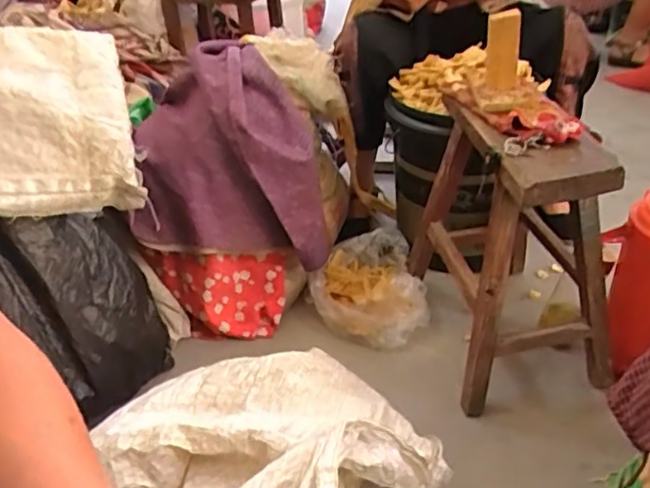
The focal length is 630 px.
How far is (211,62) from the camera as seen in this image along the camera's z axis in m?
1.216

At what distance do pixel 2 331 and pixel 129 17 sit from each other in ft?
6.191

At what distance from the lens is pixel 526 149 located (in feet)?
2.955

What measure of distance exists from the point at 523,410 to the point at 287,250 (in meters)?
0.529

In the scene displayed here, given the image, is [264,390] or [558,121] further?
[558,121]

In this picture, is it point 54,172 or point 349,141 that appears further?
point 349,141

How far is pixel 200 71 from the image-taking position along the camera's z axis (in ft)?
4.034

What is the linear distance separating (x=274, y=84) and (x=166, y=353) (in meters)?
0.530

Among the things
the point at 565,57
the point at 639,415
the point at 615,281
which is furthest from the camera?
the point at 565,57

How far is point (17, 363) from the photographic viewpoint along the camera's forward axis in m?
0.328

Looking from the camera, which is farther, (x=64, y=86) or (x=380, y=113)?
(x=380, y=113)

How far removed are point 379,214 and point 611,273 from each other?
571 mm

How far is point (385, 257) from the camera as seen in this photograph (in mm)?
1416

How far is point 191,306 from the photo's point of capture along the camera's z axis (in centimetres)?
125.7

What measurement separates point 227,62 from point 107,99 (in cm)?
32.2

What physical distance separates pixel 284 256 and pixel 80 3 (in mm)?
1355

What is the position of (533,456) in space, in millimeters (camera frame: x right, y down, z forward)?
(328, 334, 984)

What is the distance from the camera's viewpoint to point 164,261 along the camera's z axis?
1.271 m

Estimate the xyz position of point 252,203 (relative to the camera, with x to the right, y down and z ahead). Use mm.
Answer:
(-136, -77, 1177)

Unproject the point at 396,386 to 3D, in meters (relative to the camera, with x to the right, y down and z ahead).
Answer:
(0.129, 0.257, 1.126)

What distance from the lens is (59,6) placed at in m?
2.042

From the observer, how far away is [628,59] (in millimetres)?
2456

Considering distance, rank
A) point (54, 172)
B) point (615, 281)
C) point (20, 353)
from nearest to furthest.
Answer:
1. point (20, 353)
2. point (54, 172)
3. point (615, 281)
